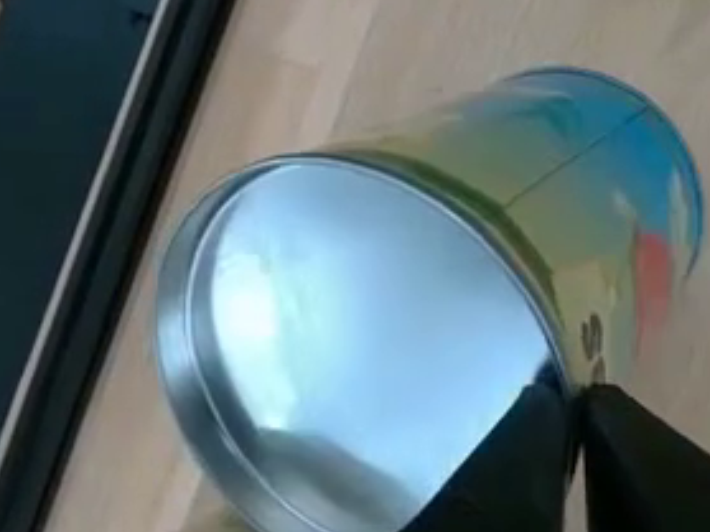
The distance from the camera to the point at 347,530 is 13.3 centimeters.
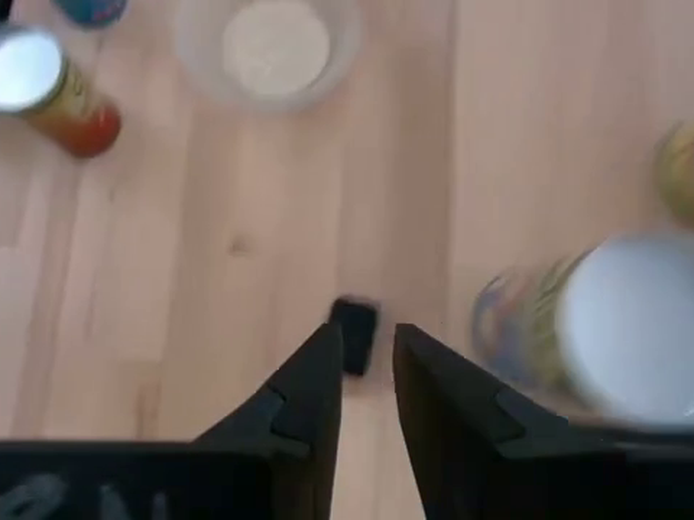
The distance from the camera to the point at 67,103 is 33.8 centimeters.
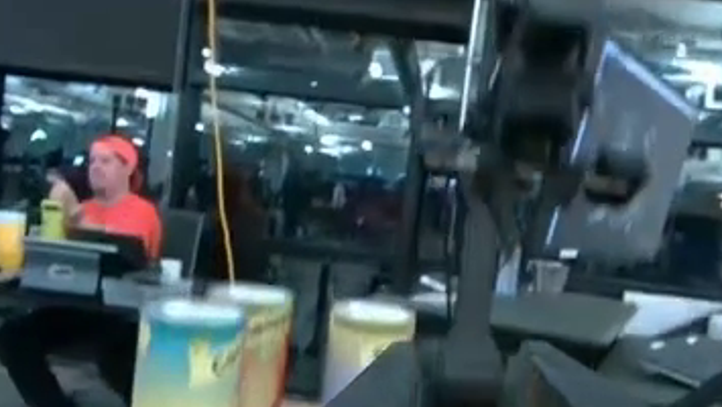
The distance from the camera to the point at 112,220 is 261.5 centimeters.
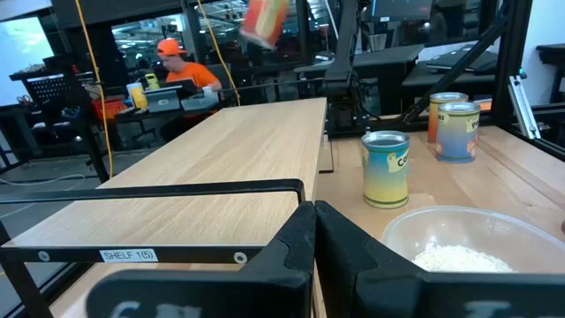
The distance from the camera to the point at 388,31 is 144.3 centimeters.
